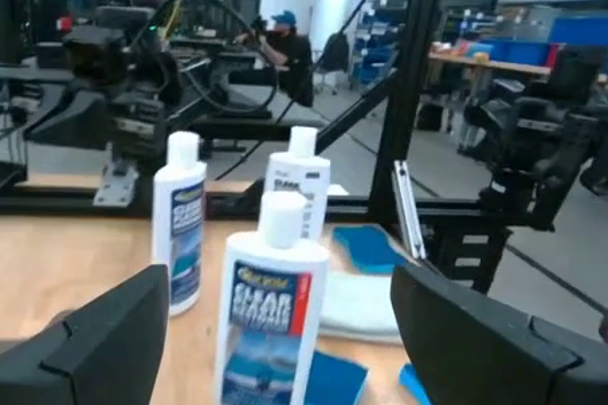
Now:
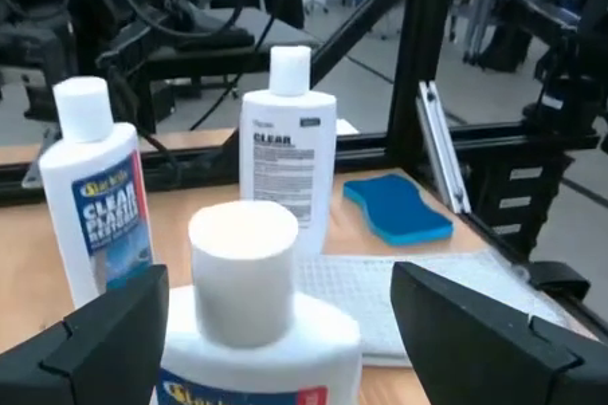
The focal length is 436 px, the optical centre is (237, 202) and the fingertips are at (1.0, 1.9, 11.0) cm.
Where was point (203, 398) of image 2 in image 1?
[257, 276]
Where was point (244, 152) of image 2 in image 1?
[267, 191]
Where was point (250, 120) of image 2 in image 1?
[273, 170]
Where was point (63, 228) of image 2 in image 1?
[161, 218]
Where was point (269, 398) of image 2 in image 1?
[286, 276]
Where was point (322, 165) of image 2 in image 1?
[317, 205]
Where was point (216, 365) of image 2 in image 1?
[267, 256]
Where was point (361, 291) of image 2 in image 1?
[340, 293]
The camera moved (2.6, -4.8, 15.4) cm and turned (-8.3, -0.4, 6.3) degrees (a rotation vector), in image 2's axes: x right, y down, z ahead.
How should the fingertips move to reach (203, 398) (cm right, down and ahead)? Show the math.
Match in image 1: (257, 276)
Lens distortion: small
Corrected for the turn = (257, 276) rotated by (8.3, 0.4, -6.3) degrees = (264, 210)
Parallax in y = 210 - 398 = -188 px
Pixels from centre = 210 - 202 = 8 px
Depth = (focal length * move down - pixels from centre * move ahead) / parallax = (436 * (-4.8) - 8 * 15.4) / (-188) = (-2092.8 - 123.2) / (-188) = -2216 / (-188) = 11.8 cm
Right of the camera = (x - centre x) * depth / focal length = (203 - 237) * 11.8 / 436 = -0.9 cm
Down from the camera = (y - centre y) * depth / focal length = (398 - 202) * 11.8 / 436 = 5.3 cm
Offset = (right, down, depth) - fingertips = (-0.9, 5.3, 11.8) - (1.0, 1.9, 11.0) = (-1.9, 3.4, 0.8) cm
Between the fingers? no
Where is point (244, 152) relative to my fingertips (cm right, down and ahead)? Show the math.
Match in image 1: (267, 191)
Lens distortion: small
Corrected for the turn = (267, 191) rotated by (8.3, 0.4, -6.3) degrees = (266, 124)
Parallax in y = 124 - 152 = -28 px
Pixels from centre = 124 - 202 = -78 px
Depth = (focal length * move down - pixels from centre * move ahead) / parallax = (436 * (-4.8) - (-78) * 15.4) / (-28) = (-2092.8 - (-1201.2)) / (-28) = -891.6 / (-28) = 31.8 cm
Right of the camera = (x - centre x) * depth / focal length = (244 - 237) * 31.8 / 436 = 0.5 cm
Down from the camera = (y - centre y) * depth / focal length = (152 - 202) * 31.8 / 436 = -3.6 cm
Offset = (right, down, depth) - fingertips = (0.5, -3.6, 31.8) - (1.0, 1.9, 11.0) = (-0.5, -5.5, 20.8) cm
Between the fingers? no
